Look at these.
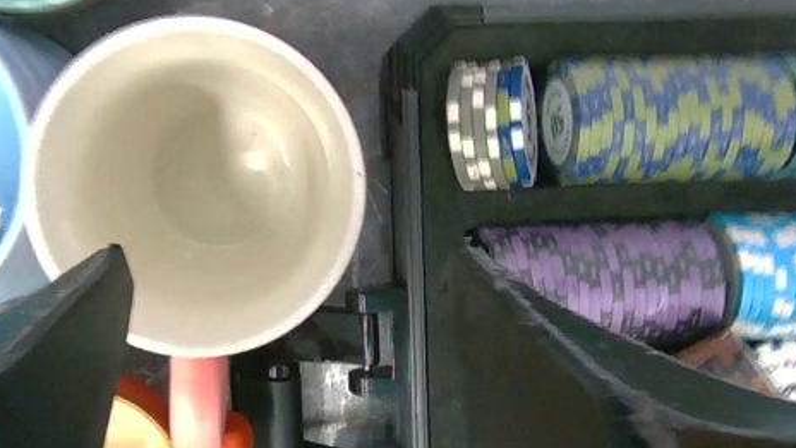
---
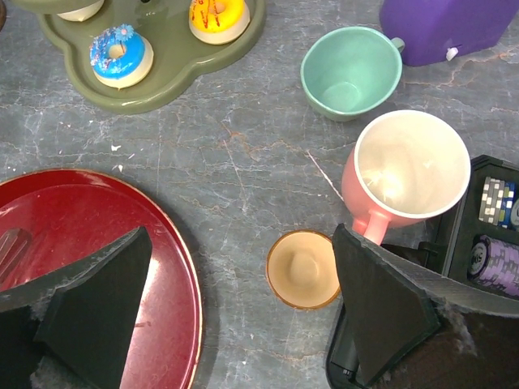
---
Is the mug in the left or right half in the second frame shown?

right

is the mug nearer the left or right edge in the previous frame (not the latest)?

left

